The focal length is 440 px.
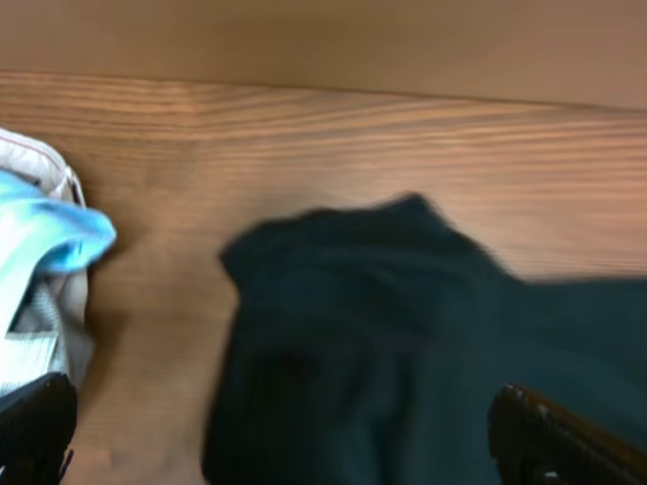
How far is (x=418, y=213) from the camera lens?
0.30m

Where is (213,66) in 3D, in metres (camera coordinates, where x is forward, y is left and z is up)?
(0.284, 0.073, 0.116)

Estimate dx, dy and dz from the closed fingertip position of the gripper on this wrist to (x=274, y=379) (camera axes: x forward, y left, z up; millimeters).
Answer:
(186, 23, -54)

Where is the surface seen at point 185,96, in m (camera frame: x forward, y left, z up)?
(0.308, 0.100, 0.105)

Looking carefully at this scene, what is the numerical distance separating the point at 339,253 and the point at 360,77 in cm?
11.7

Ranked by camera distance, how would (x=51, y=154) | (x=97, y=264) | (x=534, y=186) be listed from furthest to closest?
(x=534, y=186) → (x=97, y=264) → (x=51, y=154)

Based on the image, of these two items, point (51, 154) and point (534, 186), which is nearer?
point (51, 154)

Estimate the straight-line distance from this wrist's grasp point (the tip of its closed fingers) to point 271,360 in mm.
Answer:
194

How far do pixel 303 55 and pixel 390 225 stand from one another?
0.12 metres

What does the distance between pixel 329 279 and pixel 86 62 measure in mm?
221

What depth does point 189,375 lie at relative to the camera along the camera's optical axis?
0.28m

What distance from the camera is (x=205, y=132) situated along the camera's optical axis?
0.30 metres

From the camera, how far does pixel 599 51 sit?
0.818 feet

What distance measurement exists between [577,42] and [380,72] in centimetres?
10.6

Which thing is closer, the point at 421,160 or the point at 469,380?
the point at 469,380

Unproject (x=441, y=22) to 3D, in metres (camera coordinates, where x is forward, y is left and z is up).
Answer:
(0.227, -0.059, 0.112)

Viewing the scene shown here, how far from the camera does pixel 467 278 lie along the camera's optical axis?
298 mm

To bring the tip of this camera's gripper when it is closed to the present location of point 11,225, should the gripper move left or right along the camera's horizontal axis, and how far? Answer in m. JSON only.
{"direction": "left", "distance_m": 0.131}

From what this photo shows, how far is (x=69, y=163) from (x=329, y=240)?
0.628ft

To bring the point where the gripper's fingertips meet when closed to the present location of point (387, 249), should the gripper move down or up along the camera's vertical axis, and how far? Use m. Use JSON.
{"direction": "up", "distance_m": 0.029}

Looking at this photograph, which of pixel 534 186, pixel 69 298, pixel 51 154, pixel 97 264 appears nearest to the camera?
pixel 69 298

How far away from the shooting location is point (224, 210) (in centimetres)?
29.7

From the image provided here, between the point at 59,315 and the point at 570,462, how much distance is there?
0.22 metres

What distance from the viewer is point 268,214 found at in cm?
29.8

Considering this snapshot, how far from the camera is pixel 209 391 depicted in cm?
27.7

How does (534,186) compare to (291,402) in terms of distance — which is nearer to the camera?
(291,402)

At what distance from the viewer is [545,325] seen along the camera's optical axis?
296 mm
